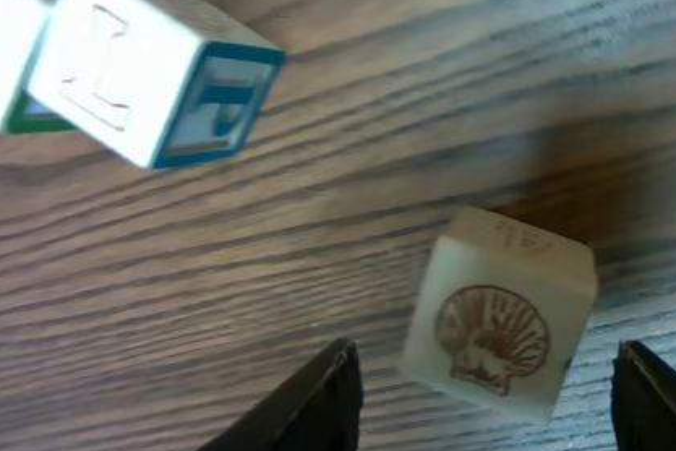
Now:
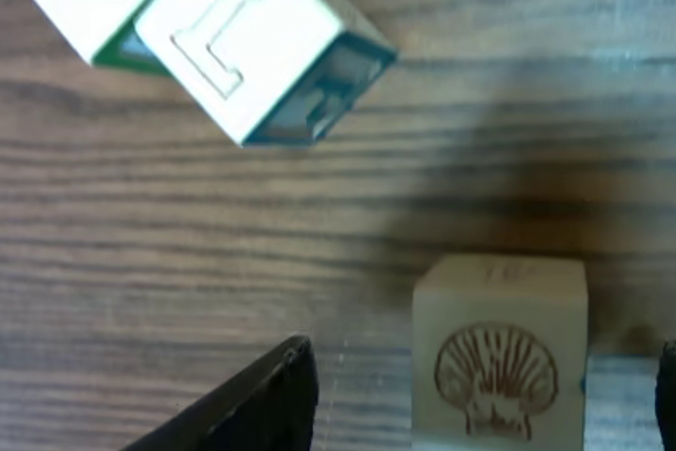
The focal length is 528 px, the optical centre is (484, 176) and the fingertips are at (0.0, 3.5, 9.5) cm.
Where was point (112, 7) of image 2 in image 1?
[1, 78]
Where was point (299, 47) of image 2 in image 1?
[170, 69]
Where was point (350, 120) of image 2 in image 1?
[264, 123]
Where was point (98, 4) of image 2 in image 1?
out of view
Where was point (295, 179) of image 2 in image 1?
[229, 190]
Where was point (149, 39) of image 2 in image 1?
[43, 98]
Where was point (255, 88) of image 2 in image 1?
[144, 116]
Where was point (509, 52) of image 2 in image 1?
[384, 22]
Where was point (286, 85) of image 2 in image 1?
[170, 105]
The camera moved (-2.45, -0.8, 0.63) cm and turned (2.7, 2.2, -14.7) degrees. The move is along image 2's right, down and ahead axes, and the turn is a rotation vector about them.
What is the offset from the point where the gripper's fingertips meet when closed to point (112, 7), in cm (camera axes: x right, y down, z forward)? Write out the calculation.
In image 1: (1, 78)
Lens distortion: small
With the camera's turn undone = (1, 78) rotated by (-2.7, -2.2, 14.7) degrees = (8, -24)
Disparity in x = 8 - 112 = -104 px
Pixels from centre = 8 - 484 = -476 px
Depth = (focal length × move right - pixels from centre × move ahead) / disparity = (528 × (-2.45) - (-476) × 0.63) / (-104) = (-1293.6 - (-299.88)) / (-104) = -993.72 / (-104) = 9.6 cm
Right of the camera = (x - centre x) × depth / focal length = (112 - 484) × 9.6 / 528 = -6.8 cm
Down from the camera = (y - centre y) × depth / focal length = (7 - 176) × 9.6 / 528 = -3.1 cm
From the fingertips = (right, down, depth) - fingertips = (-6.8, -3.1, 9.6) - (0.0, 3.5, 9.5) = (-6.8, -6.6, 0.1) cm
If I closed now, would that point be between the fingertips? no
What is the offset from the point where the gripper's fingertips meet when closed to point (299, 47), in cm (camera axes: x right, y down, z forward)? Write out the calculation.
In image 1: (170, 69)
Lens distortion: small
With the camera's turn undone = (170, 69) rotated by (-2.7, -2.2, 14.7) degrees = (181, 13)
Disparity in x = 181 - 299 = -118 px
Pixels from centre = 181 - 484 = -303 px
Depth = (focal length × move right - pixels from centre × move ahead) / disparity = (528 × (-2.45) - (-303) × 0.63) / (-118) = (-1293.6 - (-190.89)) / (-118) = -1102.71 / (-118) = 9.3 cm
Right of the camera = (x - centre x) × depth / focal length = (299 - 484) × 9.3 / 528 = -3.3 cm
Down from the camera = (y - centre y) × depth / focal length = (47 - 176) × 9.3 / 528 = -2.3 cm
From the fingertips = (right, down, depth) - fingertips = (-3.3, -2.3, 9.3) - (0.0, 3.5, 9.5) = (-3.3, -5.8, -0.2) cm
If I closed now, would that point be between the fingertips? no
